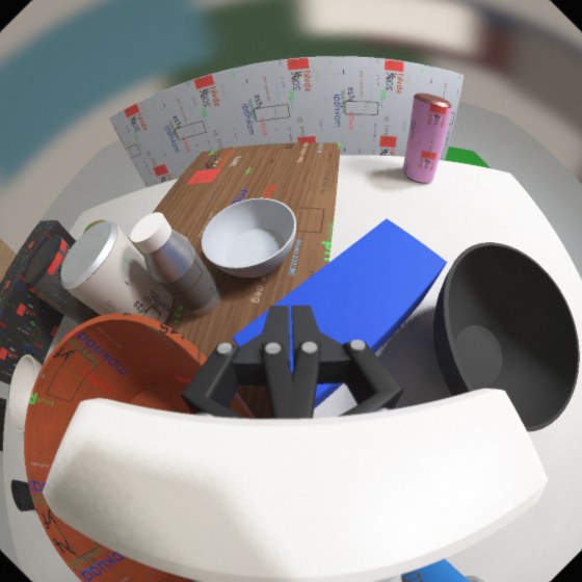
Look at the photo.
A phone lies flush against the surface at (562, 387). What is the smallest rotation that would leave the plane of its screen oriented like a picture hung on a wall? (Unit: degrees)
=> 7
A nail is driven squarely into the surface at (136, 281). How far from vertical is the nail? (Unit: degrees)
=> 90
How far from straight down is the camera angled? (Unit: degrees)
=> 32
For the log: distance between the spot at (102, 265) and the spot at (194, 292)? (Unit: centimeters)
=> 8.4
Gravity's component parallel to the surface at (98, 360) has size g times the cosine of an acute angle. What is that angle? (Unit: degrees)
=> 12
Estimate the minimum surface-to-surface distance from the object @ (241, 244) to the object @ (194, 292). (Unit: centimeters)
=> 0.7
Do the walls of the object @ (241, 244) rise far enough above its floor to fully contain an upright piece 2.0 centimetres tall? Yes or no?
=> Yes.
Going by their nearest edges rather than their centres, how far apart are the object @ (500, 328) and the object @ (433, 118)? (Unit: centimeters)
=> 18.3
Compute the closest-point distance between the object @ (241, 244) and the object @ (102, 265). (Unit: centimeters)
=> 5.6
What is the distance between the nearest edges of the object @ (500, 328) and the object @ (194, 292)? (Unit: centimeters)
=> 18.6
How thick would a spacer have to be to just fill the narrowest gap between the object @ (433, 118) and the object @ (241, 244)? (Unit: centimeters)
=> 20.8
